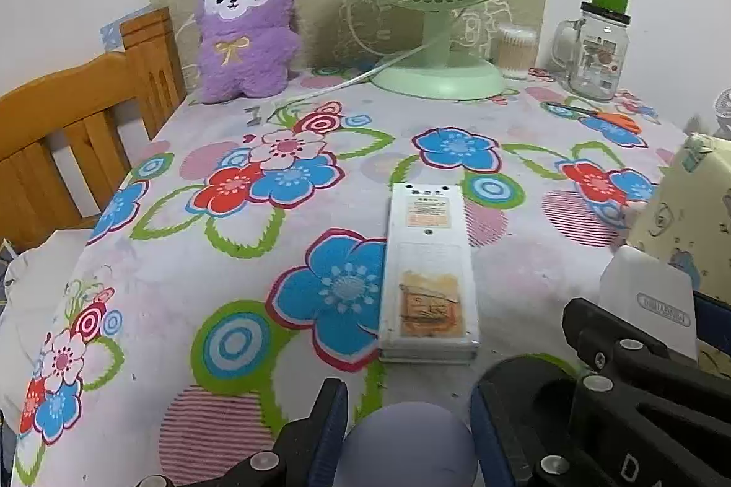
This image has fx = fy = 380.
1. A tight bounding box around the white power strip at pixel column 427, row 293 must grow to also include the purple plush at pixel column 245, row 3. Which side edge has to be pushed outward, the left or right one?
Left
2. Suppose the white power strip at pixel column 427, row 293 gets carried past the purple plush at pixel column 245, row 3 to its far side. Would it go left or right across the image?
Left
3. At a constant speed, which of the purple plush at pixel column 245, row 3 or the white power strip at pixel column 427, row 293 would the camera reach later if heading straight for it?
The purple plush
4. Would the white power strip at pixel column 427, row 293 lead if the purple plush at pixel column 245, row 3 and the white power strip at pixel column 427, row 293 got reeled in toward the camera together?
Yes
